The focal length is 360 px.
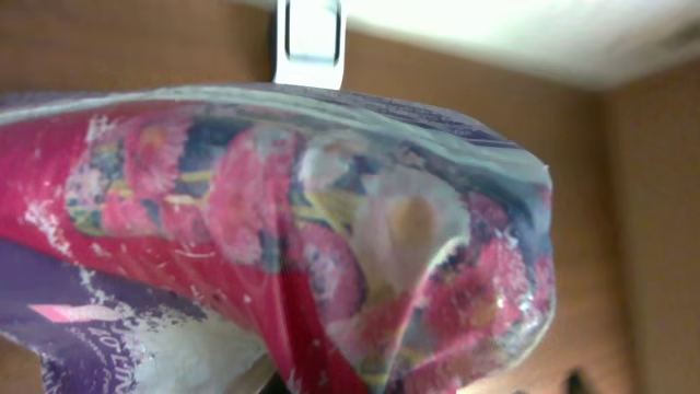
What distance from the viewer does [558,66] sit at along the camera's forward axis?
74.9 centimetres

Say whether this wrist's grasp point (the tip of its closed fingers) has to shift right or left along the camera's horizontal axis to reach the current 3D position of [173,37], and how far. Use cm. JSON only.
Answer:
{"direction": "left", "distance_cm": 21.7}

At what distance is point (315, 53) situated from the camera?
44.0 centimetres

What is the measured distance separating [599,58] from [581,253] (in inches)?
16.03

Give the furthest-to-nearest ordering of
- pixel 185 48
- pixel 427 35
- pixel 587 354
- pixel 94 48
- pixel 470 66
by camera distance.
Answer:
pixel 587 354, pixel 470 66, pixel 427 35, pixel 185 48, pixel 94 48

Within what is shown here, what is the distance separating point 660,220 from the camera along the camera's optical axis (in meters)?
0.79

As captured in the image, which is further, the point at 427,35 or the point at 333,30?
the point at 427,35

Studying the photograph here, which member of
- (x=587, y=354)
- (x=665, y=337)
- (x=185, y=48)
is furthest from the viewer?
(x=665, y=337)

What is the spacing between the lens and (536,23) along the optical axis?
584mm

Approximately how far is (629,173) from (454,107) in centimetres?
52.7

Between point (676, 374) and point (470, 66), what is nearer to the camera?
point (470, 66)

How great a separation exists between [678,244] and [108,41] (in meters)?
1.08

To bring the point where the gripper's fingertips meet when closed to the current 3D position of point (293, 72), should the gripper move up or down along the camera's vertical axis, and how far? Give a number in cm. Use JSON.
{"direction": "up", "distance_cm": 18.6}

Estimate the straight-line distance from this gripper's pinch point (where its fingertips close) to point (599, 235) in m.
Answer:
0.91

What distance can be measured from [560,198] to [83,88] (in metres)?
0.83

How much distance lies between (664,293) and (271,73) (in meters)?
0.95

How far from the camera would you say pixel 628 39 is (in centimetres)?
64.2

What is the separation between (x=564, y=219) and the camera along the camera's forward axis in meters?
0.75

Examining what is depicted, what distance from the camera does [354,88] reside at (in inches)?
21.28

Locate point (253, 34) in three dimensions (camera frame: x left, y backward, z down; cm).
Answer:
(13.3, -47.7, -22.0)

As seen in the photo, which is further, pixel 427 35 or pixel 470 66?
pixel 470 66

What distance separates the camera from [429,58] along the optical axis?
61.5 cm

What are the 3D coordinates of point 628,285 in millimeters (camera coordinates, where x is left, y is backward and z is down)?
(-660, -836, 208)

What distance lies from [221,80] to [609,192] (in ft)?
2.89

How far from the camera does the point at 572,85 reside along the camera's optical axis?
808 millimetres

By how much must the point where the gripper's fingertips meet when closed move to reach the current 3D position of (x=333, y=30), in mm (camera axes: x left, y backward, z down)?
(22, -348, -244)

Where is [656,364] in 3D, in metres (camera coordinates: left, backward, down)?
(-0.701, -0.807, 0.384)
